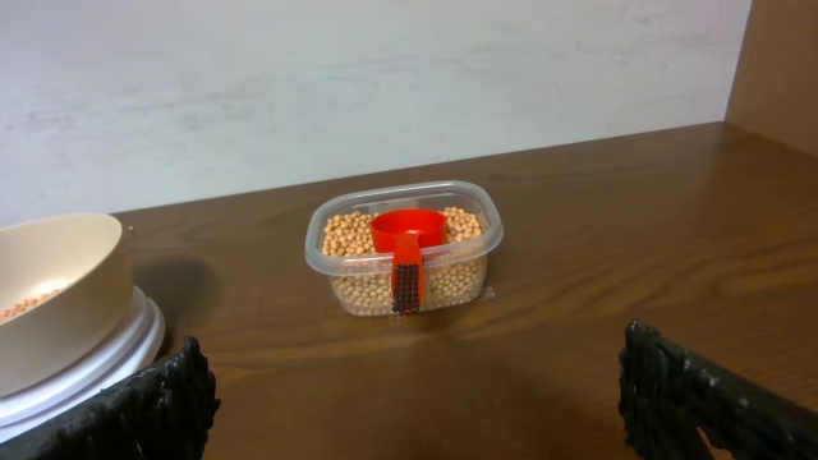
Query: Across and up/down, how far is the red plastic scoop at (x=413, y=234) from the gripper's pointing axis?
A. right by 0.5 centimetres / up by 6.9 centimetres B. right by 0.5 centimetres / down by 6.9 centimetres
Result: B.
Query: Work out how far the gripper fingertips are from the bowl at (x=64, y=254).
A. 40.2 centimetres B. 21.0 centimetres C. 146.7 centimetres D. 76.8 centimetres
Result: A.
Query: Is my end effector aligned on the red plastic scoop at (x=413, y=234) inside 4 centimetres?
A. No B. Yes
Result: A.
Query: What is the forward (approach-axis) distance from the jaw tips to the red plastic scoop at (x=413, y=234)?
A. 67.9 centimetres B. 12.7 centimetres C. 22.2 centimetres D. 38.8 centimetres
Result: C.
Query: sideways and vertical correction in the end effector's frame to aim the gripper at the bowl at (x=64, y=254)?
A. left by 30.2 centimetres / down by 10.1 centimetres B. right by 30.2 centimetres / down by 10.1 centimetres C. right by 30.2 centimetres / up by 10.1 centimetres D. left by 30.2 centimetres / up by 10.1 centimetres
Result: A.
